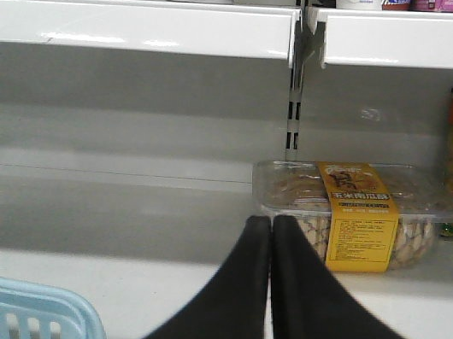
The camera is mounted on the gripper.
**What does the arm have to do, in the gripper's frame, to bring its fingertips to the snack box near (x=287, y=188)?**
21 mm to the right; 168 mm down; 359 mm forward

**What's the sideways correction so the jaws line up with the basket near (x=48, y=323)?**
175 mm to the left

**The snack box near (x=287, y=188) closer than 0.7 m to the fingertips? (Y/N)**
Y

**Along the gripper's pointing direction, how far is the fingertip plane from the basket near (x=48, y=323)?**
About 161 mm

